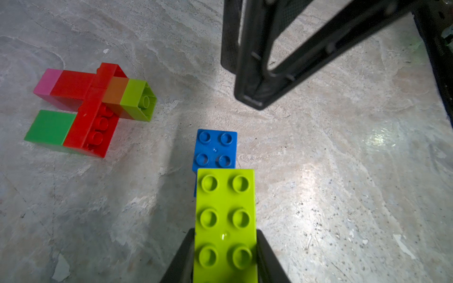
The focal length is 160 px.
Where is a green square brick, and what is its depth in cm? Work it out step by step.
Location: (139, 100)
Edges: (133, 118), (144, 81)
Size in the image = √((144 − 133)² + (118 − 81)²) = 39 px
Actual size ≈ 4.2 cm
Depth = focal length × actual size ÷ size in the image = 160 × 4.2 ÷ 39 = 17.2 cm
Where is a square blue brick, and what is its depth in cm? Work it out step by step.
Location: (216, 143)
Edges: (194, 150), (236, 154)
Size in the image = √((236 − 194)² + (154 − 150)²) = 42 px
Actual size ≈ 3.2 cm
Depth = focal length × actual size ÷ size in the image = 160 × 3.2 ÷ 42 = 12.2 cm
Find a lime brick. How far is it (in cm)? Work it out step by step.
Location: (225, 222)
Edges: (195, 225), (255, 225)
Size in the image = 255 − 195 = 60 px
Actual size ≈ 3.1 cm
Depth = focal length × actual size ÷ size in the image = 160 × 3.1 ÷ 60 = 8.3 cm
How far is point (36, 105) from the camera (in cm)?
19.9
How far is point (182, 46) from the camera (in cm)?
22.8
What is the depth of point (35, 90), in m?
0.17
